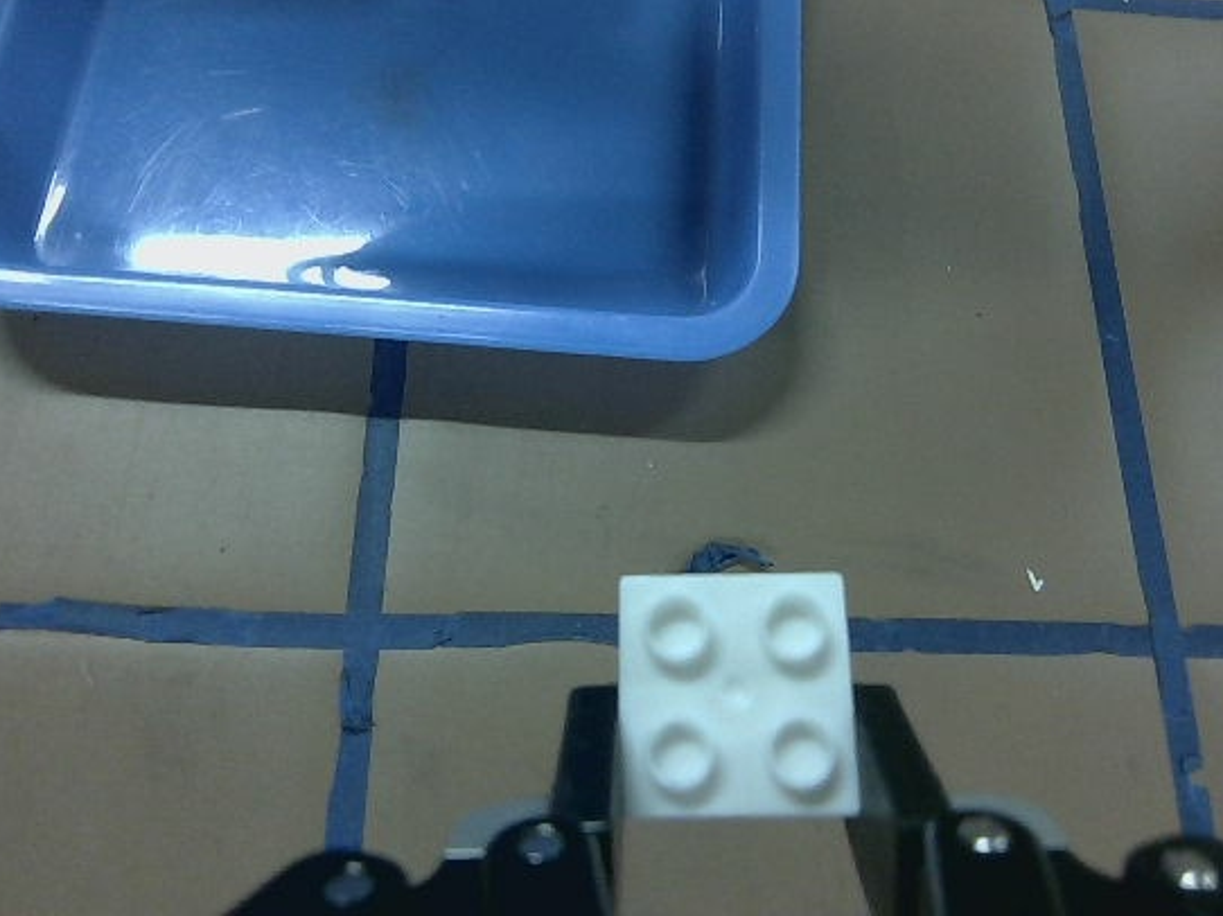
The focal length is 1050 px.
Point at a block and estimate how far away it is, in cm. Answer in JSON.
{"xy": [736, 711], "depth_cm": 14.3}
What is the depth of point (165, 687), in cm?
29.1
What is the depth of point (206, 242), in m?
0.338
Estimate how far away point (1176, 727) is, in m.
0.310
